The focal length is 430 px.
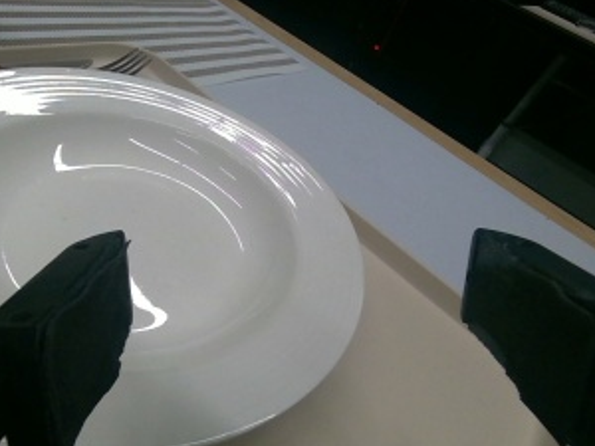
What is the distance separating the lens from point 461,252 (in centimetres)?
31.7

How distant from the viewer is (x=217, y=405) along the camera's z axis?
0.431ft

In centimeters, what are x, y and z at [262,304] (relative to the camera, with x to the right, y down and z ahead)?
(-1.6, 3.6, 19.0)

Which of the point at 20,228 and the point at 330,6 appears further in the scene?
the point at 330,6

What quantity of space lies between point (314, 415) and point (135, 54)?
0.959 ft

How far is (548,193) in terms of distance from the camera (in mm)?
1638

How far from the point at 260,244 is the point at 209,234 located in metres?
0.03

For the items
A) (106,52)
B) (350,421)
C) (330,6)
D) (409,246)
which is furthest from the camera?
(330,6)

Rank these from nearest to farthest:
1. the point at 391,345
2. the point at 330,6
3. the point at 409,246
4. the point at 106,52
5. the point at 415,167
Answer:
the point at 391,345, the point at 409,246, the point at 106,52, the point at 415,167, the point at 330,6

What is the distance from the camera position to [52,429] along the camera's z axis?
0.198ft

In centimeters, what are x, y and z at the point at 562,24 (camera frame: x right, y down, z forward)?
(63.0, -47.4, 108.2)

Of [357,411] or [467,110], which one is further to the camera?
[467,110]

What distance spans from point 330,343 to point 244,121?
0.498 ft

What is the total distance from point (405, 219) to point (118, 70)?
0.24 m

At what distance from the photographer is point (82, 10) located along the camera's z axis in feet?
1.23

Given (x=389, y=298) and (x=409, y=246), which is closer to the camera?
(x=389, y=298)

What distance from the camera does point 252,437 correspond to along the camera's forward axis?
0.527ft

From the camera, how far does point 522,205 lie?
0.42 meters

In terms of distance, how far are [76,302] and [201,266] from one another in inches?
5.71

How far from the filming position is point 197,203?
0.24 meters

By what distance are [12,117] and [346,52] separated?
6.287ft

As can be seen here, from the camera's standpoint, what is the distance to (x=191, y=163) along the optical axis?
0.25 m

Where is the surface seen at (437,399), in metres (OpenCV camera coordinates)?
(0.066, 0.084, 0.209)
